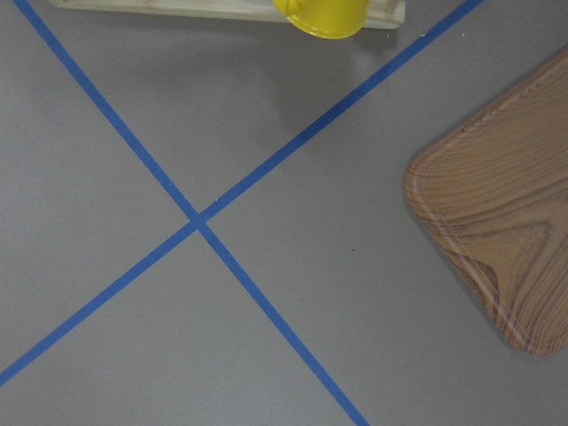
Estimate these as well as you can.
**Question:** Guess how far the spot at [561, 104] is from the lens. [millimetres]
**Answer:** 350 mm

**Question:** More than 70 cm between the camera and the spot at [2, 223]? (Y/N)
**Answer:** N

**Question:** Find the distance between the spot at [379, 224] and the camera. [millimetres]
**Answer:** 372 mm

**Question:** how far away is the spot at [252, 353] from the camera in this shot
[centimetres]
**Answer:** 38.0 cm

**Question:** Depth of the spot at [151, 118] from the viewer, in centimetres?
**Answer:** 37.3 cm

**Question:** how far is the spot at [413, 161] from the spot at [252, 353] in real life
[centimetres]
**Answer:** 22.7 cm

